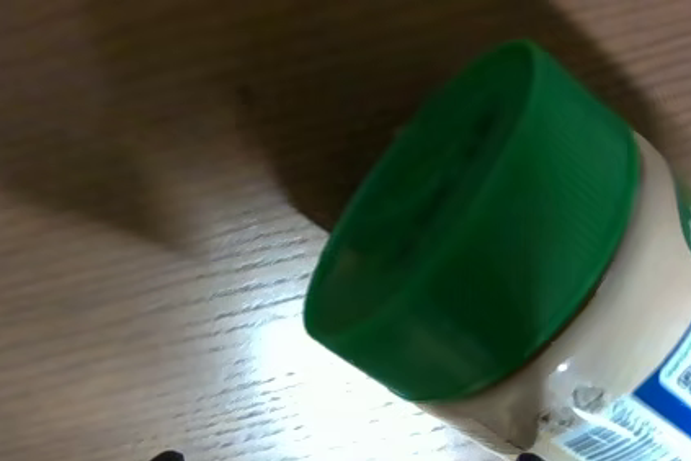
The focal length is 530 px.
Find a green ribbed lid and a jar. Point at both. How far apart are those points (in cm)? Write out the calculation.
Green ribbed lid: pixel (468, 254), depth ≈ 8.1 cm
Jar: pixel (541, 291), depth ≈ 8.2 cm
Difference across the image ≈ 1.3 cm
Depth difference = 8.2 − 8.1 = 0.1 cm
Total distance = √(difference across the image² + depth difference²) = √(1.3² + 0.1²) = 1.3 cm
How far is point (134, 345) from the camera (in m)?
0.140
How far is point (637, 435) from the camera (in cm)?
9.1
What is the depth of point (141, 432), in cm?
15.0
